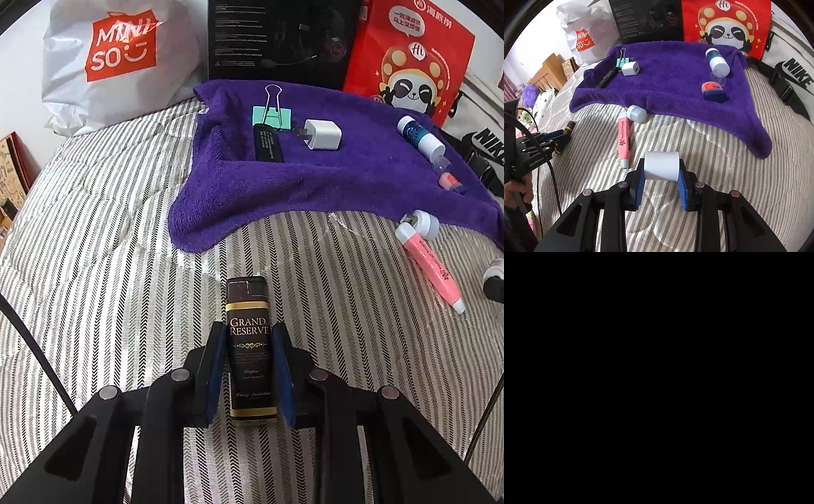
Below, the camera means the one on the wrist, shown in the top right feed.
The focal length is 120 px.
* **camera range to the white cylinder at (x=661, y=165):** 0.098 m
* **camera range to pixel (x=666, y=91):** 0.195 m
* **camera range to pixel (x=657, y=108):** 0.166 m
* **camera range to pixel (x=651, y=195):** 0.126 m
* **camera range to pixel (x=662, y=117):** 0.175 m
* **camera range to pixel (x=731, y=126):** 0.135 m
